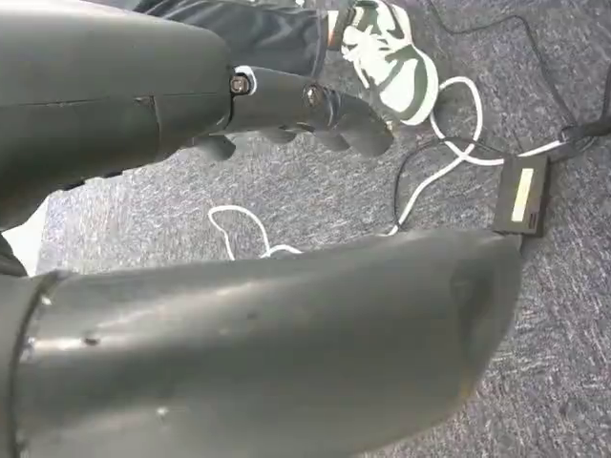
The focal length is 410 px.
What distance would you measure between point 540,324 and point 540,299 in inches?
1.17

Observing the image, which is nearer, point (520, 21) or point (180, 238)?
point (520, 21)

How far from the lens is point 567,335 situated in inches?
18.50

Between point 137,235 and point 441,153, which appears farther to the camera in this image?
point 137,235

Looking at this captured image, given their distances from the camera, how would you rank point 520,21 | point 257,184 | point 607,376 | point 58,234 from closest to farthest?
1. point 607,376
2. point 520,21
3. point 257,184
4. point 58,234

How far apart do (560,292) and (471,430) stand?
0.193m

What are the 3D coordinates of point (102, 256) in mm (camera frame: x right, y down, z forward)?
(-577, 78, 1120)

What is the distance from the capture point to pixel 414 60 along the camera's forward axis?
24.75 inches

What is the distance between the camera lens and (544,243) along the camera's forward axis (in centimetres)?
50.8

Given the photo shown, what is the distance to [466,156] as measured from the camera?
23.52 inches

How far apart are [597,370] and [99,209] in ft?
3.984

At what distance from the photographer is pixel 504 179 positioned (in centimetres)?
54.6

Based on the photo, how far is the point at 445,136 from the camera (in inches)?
24.62

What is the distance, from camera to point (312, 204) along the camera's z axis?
74.9 centimetres

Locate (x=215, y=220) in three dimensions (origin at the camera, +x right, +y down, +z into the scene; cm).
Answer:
(-20.0, -1.8, 88.9)

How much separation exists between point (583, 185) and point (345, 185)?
13.34 inches

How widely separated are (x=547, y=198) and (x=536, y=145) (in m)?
0.076

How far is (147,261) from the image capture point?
995 millimetres

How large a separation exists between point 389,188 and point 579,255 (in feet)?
0.890

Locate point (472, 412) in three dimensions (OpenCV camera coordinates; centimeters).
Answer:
(19.9, 22.2, 50.2)

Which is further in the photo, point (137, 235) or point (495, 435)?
point (137, 235)

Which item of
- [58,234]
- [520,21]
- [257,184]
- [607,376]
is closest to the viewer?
[607,376]

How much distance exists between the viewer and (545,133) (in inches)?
21.44
